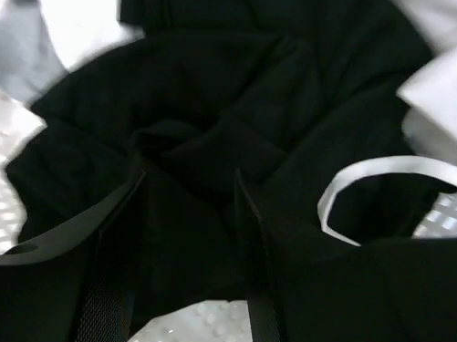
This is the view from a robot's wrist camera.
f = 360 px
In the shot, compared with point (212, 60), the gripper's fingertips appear lower.
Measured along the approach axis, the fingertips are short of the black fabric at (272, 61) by 5.8 cm.
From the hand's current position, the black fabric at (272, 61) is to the right.
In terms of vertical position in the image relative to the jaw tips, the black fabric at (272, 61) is further up.
